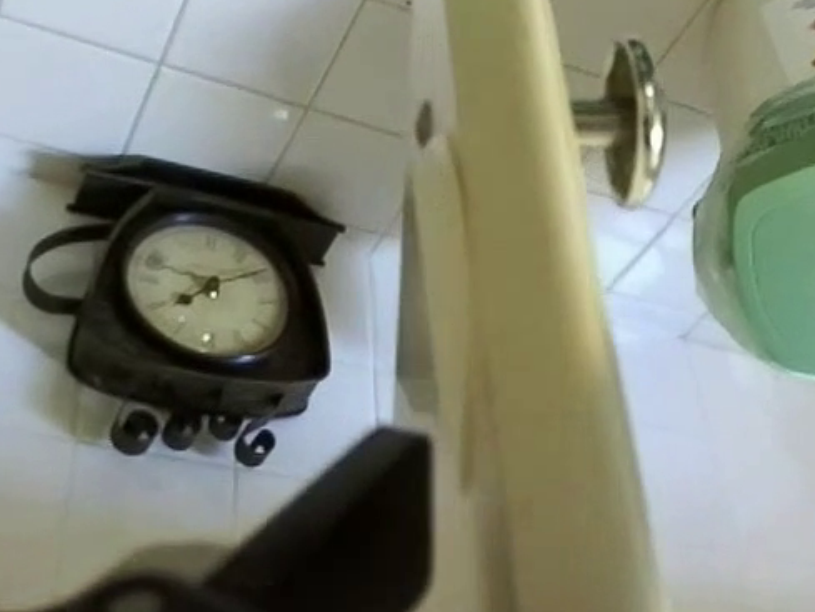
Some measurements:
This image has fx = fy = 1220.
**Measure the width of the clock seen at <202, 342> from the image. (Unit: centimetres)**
21.0 centimetres

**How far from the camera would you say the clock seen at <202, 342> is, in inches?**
33.7 inches

